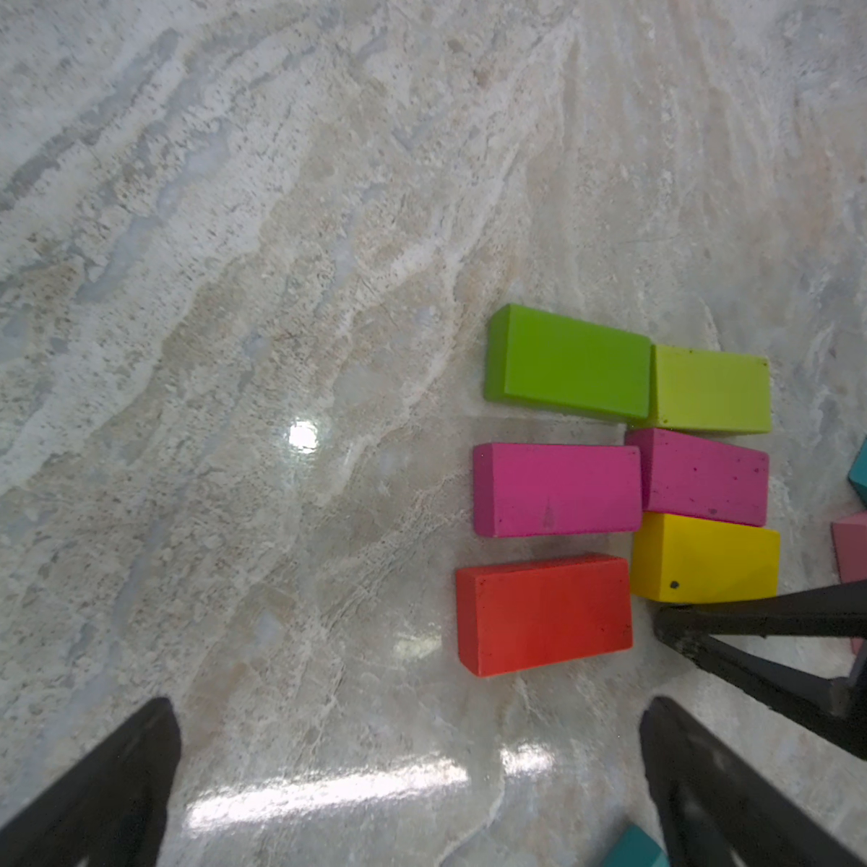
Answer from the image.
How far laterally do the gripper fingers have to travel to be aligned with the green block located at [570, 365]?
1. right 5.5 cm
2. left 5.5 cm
1.
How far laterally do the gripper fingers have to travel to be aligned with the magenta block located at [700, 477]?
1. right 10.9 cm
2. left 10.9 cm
1.
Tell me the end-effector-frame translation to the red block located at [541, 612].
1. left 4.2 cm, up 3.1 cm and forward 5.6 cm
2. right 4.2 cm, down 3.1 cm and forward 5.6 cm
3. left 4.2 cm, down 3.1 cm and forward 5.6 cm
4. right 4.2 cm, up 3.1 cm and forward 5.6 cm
2.
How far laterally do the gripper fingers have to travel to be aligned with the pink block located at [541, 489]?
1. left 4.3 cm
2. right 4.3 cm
2.
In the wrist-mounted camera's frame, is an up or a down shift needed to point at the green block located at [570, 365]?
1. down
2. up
2.
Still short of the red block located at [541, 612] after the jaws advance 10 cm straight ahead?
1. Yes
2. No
2.
